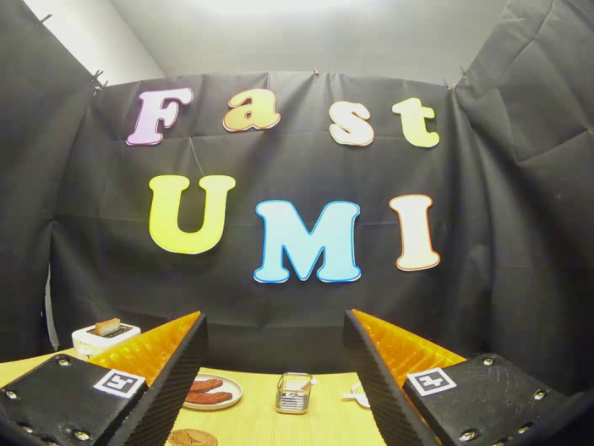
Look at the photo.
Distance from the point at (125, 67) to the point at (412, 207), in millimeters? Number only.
2782

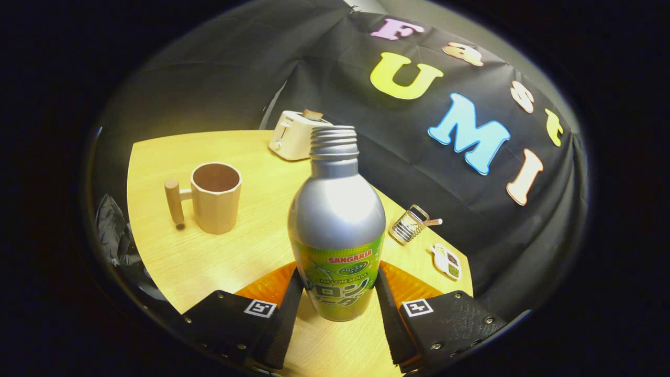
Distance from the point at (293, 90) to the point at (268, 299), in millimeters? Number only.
1194

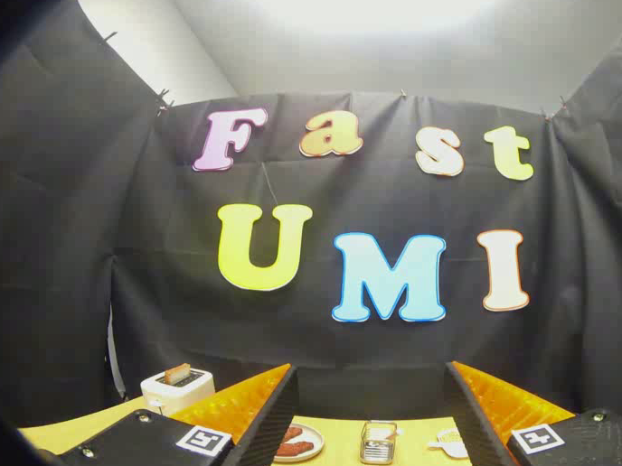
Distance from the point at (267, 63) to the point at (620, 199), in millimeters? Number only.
2983

